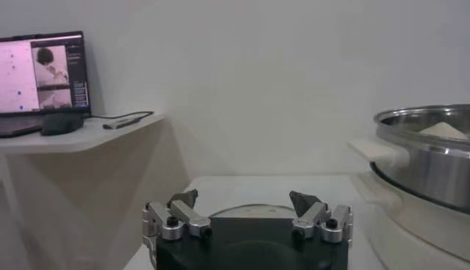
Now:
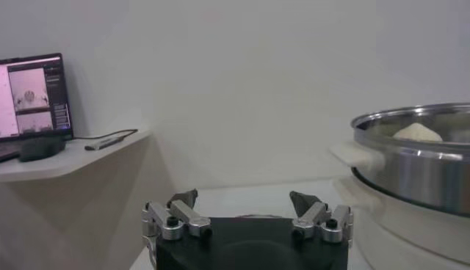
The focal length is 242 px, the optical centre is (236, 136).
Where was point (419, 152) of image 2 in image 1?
[447, 150]
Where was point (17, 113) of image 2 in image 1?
[38, 89]
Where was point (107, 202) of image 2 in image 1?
[120, 181]
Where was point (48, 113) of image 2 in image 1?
[68, 90]
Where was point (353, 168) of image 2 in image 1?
[372, 163]
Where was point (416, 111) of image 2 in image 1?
[443, 110]
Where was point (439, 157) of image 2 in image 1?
[468, 156]
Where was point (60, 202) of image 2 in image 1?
[75, 177]
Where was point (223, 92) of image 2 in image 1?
[241, 79]
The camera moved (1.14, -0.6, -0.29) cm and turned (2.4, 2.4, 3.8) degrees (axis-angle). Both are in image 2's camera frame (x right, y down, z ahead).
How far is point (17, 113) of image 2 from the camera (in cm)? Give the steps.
Match in image 1: (38, 89)
Lens distortion: small
Corrected for the turn = (38, 89) rotated by (-2.4, -2.4, -3.8) degrees = (19, 112)
Disparity in x = 19 - 17 = 2 px, too small to triangulate
Estimated depth: about 75.2 cm
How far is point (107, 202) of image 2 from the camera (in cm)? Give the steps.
Match in image 1: (120, 181)
Lens distortion: small
Corrected for the turn = (120, 181) rotated by (-2.4, -2.4, -3.8) degrees = (110, 201)
Disparity in x = 110 - 107 = 3 px, too small to triangulate
Estimated depth: about 79.7 cm
